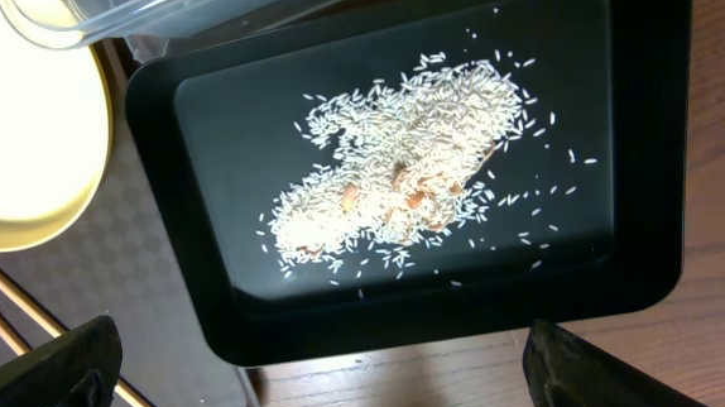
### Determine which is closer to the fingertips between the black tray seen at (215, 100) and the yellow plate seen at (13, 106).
Go with the black tray.

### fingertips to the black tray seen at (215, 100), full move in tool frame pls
Go 0.062 m to the left, 0.026 m up and 0.176 m forward.

